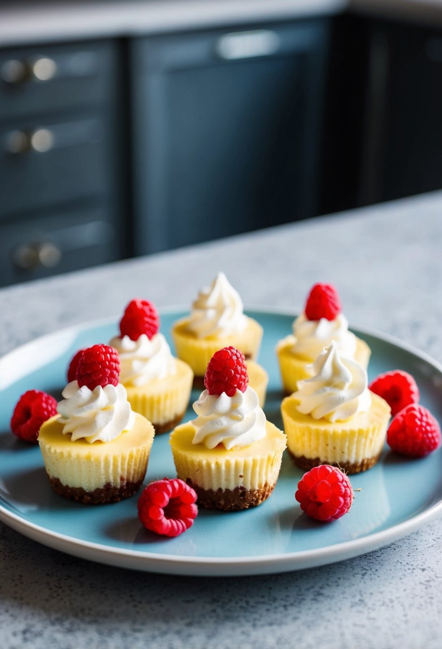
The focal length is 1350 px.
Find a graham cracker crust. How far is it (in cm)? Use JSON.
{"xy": [97, 493], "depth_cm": 57.7}
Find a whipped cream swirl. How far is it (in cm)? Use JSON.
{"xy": [334, 388], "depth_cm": 61.3}
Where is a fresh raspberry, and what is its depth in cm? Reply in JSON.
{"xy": [168, 507], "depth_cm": 55.8}
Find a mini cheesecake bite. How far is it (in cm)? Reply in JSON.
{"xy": [228, 440], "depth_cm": 58.4}
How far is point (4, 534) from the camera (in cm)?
56.1
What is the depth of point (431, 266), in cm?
84.5
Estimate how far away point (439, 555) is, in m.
0.552
